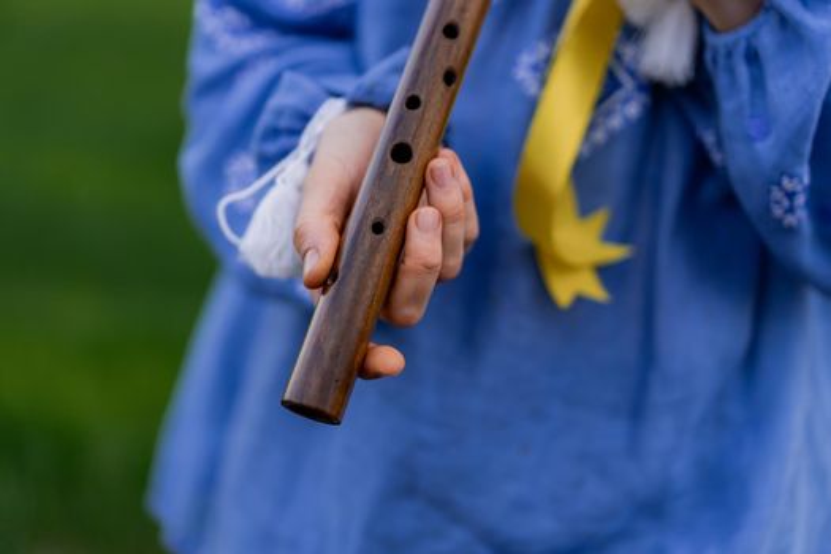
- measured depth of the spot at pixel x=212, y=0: 117 cm
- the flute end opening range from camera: 90 cm
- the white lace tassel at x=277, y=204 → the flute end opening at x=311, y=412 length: 15 cm
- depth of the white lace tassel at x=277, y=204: 102 cm
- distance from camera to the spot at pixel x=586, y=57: 105 cm
